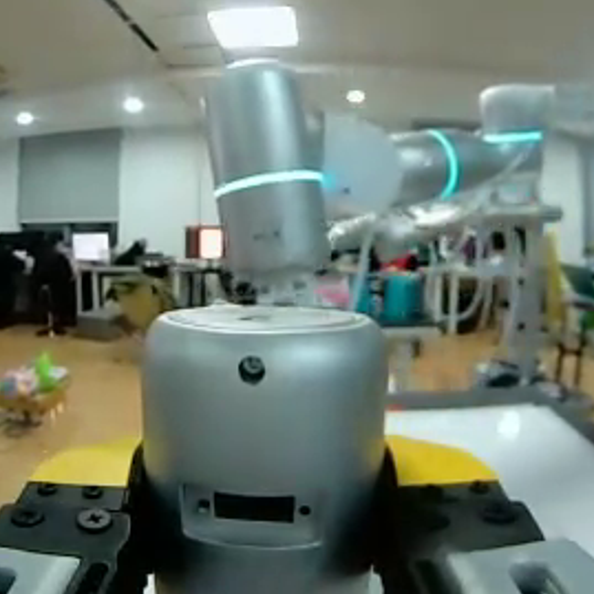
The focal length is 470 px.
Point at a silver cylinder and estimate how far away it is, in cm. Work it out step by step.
Pixel: (263, 140)
Edges: (254, 65), (283, 278)
Span in the image = √((283 - 254)² + (278 - 65)²) = 215 px
Actual span ≈ 18.8 cm
Depth = focal length × actual span / span in the image = 470 × 18.8 / 215 = 41.1 cm
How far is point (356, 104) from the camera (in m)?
4.788
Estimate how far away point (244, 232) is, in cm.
39.6
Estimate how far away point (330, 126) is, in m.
0.460
